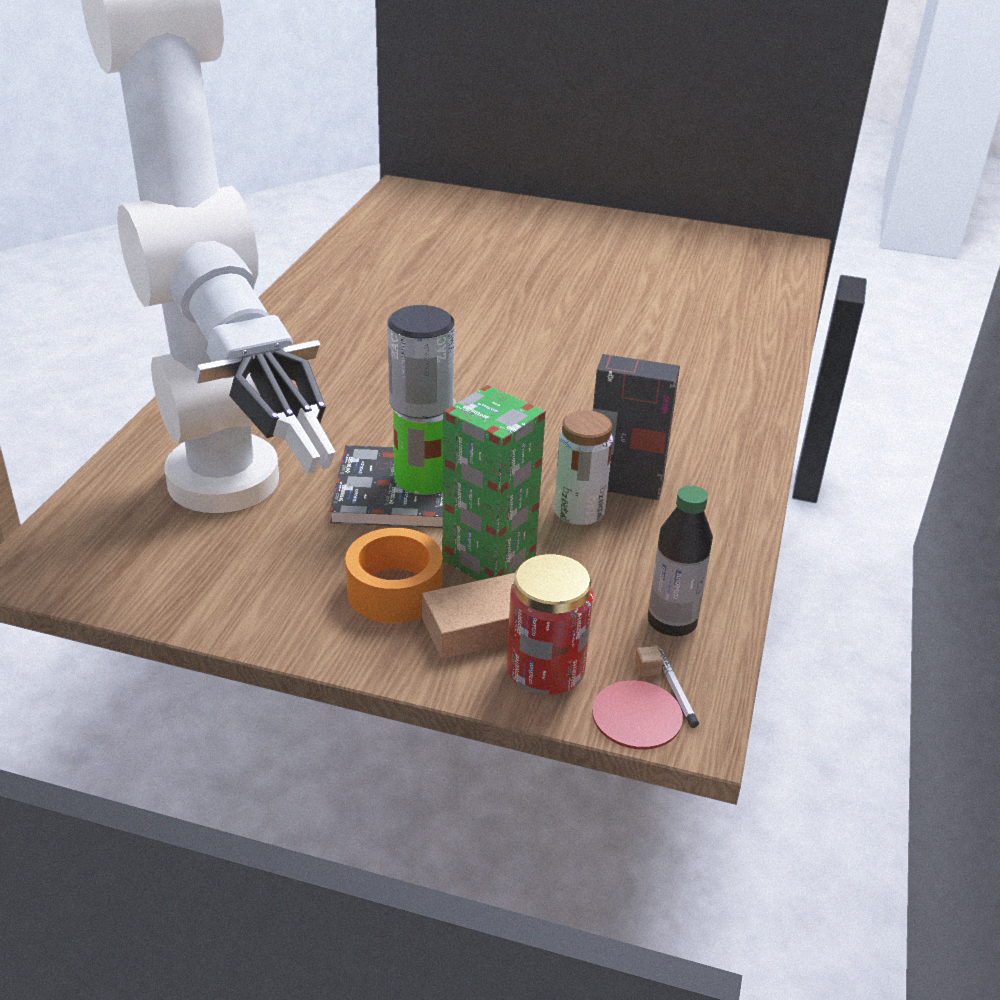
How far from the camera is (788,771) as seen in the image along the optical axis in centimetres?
193.3

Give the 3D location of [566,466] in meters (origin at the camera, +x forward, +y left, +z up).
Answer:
(1.351, -0.076, 0.038)

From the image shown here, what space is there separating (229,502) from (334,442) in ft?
0.627

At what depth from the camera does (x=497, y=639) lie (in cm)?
121.9

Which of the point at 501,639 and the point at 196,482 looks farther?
the point at 196,482

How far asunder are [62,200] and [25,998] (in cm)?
293.1

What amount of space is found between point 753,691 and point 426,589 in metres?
0.350

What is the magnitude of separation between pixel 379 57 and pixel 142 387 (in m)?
1.076

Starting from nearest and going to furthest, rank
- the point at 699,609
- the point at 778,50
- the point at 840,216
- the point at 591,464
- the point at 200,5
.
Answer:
the point at 200,5 < the point at 699,609 < the point at 591,464 < the point at 778,50 < the point at 840,216

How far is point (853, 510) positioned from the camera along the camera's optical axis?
8.291ft

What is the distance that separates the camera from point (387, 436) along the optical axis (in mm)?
1538

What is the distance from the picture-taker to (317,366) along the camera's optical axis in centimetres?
167.7

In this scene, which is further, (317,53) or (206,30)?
(317,53)

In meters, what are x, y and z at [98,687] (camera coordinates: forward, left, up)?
(2.030, 0.690, -0.322)

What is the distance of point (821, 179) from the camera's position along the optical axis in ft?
6.716

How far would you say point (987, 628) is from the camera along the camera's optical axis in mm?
1571

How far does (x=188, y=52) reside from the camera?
1.144 m
